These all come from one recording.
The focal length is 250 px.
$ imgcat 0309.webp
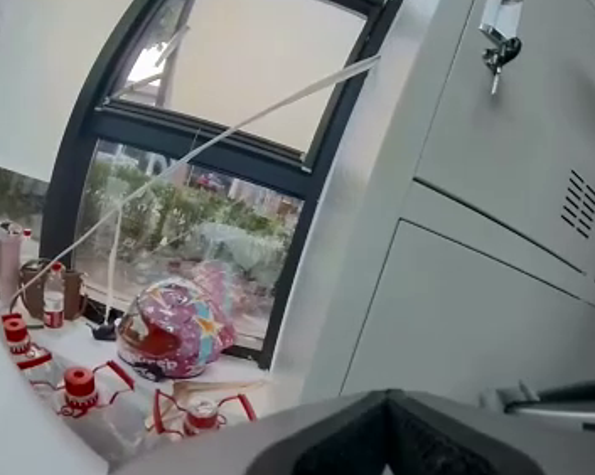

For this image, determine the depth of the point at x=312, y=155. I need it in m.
0.864 meters
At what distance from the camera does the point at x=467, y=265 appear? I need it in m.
0.170 meters
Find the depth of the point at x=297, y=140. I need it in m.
0.879 meters
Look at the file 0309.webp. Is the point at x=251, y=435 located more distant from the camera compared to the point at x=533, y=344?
No
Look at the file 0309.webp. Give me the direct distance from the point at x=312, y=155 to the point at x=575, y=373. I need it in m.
0.888 meters
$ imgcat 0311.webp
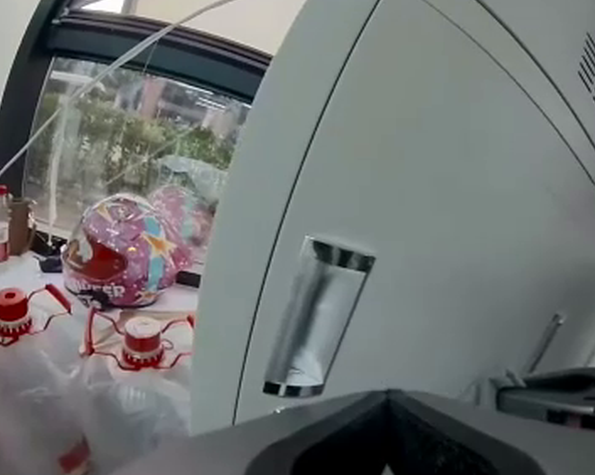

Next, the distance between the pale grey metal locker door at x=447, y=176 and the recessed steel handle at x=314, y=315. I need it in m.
0.115 meters
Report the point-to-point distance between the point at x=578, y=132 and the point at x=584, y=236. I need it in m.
0.117 meters
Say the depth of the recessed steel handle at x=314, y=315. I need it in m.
0.143 meters
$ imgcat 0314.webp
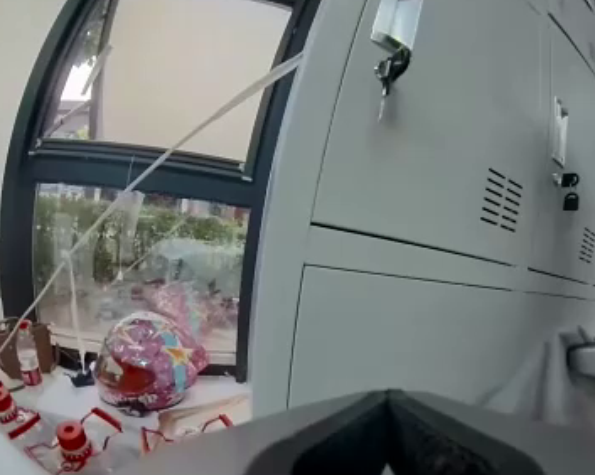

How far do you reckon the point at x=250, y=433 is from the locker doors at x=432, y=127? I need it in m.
0.254 meters
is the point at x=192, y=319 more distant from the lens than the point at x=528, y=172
Yes
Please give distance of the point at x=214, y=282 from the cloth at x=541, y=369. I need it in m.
1.035 meters
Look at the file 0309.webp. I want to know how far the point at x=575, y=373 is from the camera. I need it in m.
0.174 meters
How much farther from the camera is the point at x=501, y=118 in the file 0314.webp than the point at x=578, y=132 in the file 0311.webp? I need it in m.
0.087 meters
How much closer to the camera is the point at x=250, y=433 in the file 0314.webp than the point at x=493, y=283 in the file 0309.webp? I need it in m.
0.100 meters
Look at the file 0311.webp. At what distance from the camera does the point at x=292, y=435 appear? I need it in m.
0.066 meters
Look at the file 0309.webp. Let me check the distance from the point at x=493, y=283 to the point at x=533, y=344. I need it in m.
0.106 meters
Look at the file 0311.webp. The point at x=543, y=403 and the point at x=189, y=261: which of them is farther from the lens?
The point at x=189, y=261
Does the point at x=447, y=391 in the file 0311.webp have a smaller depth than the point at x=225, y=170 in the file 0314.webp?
Yes
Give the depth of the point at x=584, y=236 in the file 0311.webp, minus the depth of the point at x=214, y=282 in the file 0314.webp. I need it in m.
-0.861 meters
